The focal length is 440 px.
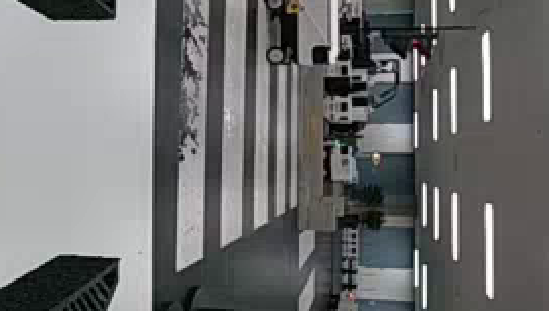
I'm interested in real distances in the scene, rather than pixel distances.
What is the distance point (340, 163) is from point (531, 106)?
498.0 centimetres

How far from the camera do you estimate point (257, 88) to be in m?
4.152

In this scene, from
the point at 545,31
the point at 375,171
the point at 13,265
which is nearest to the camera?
the point at 13,265

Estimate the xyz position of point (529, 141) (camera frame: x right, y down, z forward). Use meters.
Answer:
(2.659, -0.149, 4.533)

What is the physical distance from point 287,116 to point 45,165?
5.259 metres

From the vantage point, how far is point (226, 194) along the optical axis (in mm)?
3334

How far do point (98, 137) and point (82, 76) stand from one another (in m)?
0.071

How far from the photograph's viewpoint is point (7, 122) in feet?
1.217

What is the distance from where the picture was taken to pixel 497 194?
5693mm

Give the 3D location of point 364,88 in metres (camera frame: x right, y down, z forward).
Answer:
(1.969, -1.465, 9.528)

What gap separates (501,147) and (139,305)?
18.910ft

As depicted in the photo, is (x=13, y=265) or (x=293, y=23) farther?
(x=293, y=23)

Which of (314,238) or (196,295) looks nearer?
(196,295)

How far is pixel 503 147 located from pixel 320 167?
10.904 ft

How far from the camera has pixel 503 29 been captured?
5358 mm

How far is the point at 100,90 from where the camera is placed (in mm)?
495

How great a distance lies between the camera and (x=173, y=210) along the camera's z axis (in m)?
2.437

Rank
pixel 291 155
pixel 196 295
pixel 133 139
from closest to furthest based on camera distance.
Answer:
1. pixel 133 139
2. pixel 196 295
3. pixel 291 155

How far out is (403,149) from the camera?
12.640 meters

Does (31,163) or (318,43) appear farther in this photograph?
(318,43)

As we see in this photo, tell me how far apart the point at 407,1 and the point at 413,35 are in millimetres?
6257

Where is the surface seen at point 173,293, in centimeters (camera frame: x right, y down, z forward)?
(-55.1, 75.7, 246.2)

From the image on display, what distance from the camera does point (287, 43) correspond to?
4566mm
